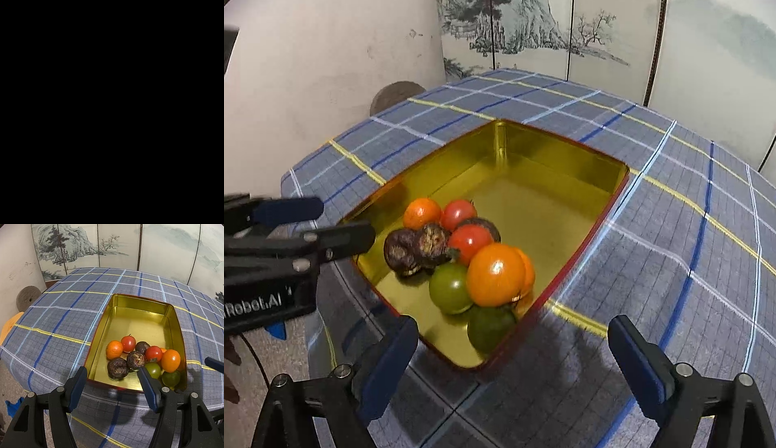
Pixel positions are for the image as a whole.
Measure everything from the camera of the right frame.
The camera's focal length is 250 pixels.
[INFO] the spot at pixel x=365, y=153 camera range: 366 millimeters
[INFO] the gold tin box seen at x=556, y=155-the spot at pixel x=331, y=133 closer to camera: the gold tin box seen at x=556, y=155
[INFO] the spot at pixel x=528, y=354 vs the spot at pixel x=491, y=179 nearer: the spot at pixel x=528, y=354
[INFO] depth to the spot at pixel x=429, y=330: 171 millimeters
[INFO] camera depth of the spot at pixel x=355, y=75: 1182 millimeters
